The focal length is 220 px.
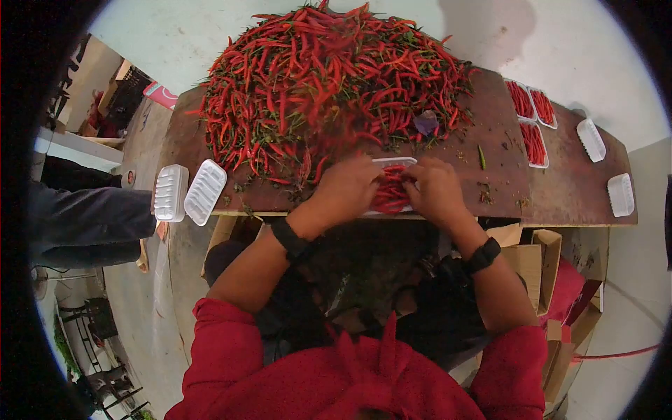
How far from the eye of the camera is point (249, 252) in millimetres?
259

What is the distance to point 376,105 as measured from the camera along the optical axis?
1.175 ft

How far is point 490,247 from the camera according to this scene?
0.25 metres

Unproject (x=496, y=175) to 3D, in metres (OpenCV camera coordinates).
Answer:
(0.290, -0.096, 0.368)

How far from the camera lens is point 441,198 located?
28.9 cm

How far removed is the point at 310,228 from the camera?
0.899 ft

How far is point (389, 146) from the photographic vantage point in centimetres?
38.2

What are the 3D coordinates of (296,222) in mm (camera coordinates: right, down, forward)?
(-78, 0, 276)

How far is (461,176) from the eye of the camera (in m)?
0.37

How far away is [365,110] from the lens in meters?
0.36

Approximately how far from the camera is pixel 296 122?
0.34 m

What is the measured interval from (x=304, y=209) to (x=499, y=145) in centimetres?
42.0

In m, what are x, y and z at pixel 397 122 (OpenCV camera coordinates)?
(0.079, -0.188, 0.372)

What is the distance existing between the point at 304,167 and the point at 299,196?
0.05 meters
